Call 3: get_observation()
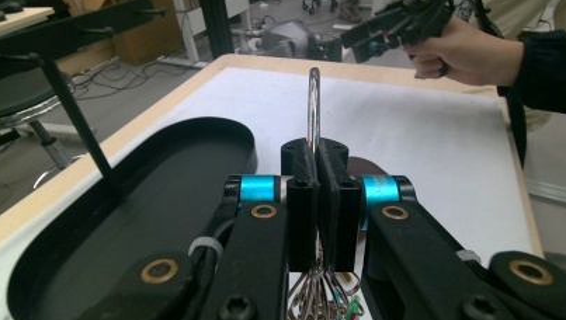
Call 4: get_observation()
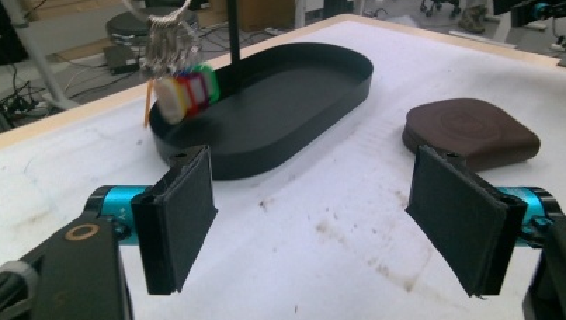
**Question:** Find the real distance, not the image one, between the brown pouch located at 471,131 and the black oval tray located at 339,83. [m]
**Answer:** 0.182 m

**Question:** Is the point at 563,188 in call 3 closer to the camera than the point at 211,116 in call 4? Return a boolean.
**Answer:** false

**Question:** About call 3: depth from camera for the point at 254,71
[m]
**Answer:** 0.613 m

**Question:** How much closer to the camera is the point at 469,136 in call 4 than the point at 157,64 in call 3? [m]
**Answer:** 2.079 m

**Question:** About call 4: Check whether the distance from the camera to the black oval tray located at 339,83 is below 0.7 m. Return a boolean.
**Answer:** true

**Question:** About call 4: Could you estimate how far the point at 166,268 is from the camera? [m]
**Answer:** 0.075 m

